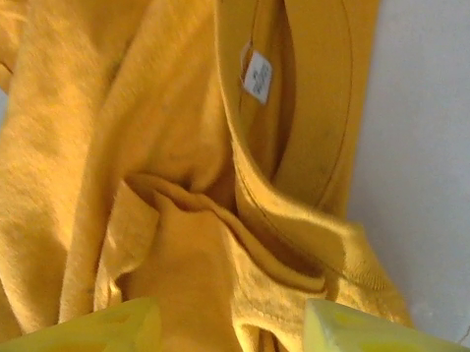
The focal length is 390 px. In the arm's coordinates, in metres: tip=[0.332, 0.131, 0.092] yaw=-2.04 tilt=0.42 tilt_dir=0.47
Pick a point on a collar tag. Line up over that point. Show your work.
Collar tag: pixel (257, 76)
Going straight down, the gripper lands at: (279, 242)
Error right in the image ~ -0.012 m
Error up in the image ~ 0.059 m
Image right, in the arm's axes = (cos(yaw), sin(yaw)) = (cos(-2.04), sin(-2.04)) = (-0.452, -0.892)
Image up, in the arm's axes = (-sin(yaw), cos(yaw)) = (0.892, -0.452)
Move = error right * image right + error up * image up = -0.012 * (-0.452, -0.892) + 0.059 * (0.892, -0.452) = (0.058, -0.016) m
Target = tip + move = (0.332, 0.131) + (0.058, -0.016) = (0.390, 0.115) m
Length of the move = sqrt(0.058**2 + (-0.016)**2) = 0.060 m
Lined up before the move (within 0.02 m)? 0.060 >= 0.02, so no
